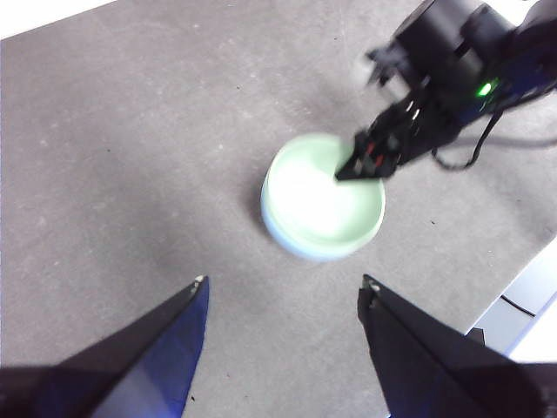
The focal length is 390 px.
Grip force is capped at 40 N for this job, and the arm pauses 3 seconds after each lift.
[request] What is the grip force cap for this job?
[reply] The grip force is capped at 40 N.
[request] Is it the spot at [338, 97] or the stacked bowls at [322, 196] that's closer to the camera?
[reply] the stacked bowls at [322, 196]
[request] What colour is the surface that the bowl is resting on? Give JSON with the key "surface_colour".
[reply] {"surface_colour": "grey"}
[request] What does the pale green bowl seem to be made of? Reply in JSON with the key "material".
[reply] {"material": "plastic"}
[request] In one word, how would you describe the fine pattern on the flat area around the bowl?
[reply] Speckled
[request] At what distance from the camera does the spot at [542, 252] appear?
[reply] 58.7 centimeters
